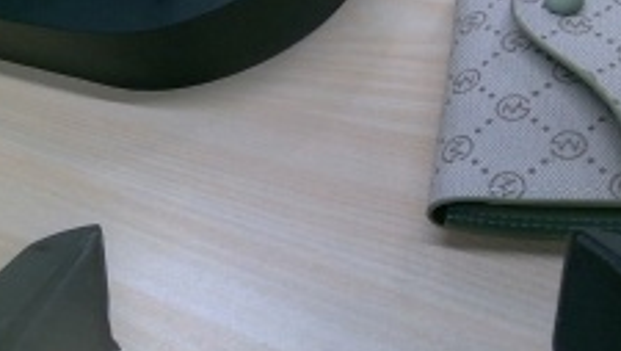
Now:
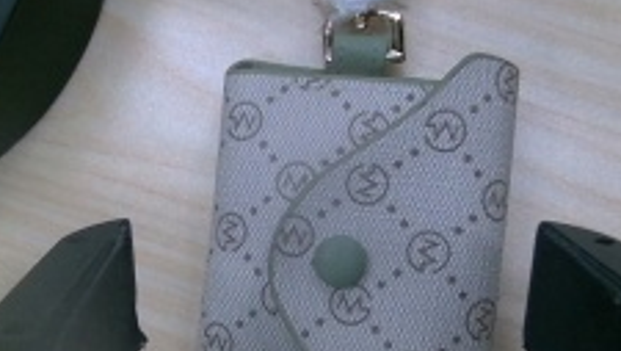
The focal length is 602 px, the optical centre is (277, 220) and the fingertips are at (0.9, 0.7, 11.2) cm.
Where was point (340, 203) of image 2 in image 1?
out of view
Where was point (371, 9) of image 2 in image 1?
out of view
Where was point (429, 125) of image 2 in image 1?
out of view
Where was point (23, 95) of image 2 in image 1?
out of view
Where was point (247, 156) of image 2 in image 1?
out of view
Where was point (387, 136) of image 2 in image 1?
out of view
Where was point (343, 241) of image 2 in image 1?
out of view
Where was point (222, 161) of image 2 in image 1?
out of view
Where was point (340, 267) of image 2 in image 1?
[565, 0]
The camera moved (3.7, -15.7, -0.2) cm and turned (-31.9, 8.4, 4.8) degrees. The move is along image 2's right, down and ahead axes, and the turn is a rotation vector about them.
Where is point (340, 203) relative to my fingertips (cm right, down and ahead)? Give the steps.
Match in image 1: out of view, so can't triangulate
Depth ≈ 12.0 cm
Right of the camera = (x − centre x) × depth ÷ focal length = (340 − 277) × 12.0 ÷ 602 = 1.3 cm
Down from the camera = (y − centre y) × depth ÷ focal length = (203 − 220) × 12.0 ÷ 602 = -0.3 cm
Offset = (right, down, depth) − fingertips = (1.3, -0.3, 12.0) − (0.9, 0.7, 11.2) = (0.4, -1.0, 0.8) cm
Between the fingers? maybe
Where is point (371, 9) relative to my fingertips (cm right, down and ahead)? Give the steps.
Match in image 1: out of view, so can't triangulate
Depth ≈ 13.7 cm
Right of the camera = (x − centre x) × depth ÷ focal length = (371 − 277) × 13.7 ÷ 602 = 2.1 cm
Down from the camera = (y − centre y) × depth ÷ focal length = (9 − 220) × 13.7 ÷ 602 = -4.8 cm
Offset = (right, down, depth) − fingertips = (2.1, -4.8, 13.7) − (0.9, 0.7, 11.2) = (1.2, -5.5, 2.5) cm
Between the fingers? no
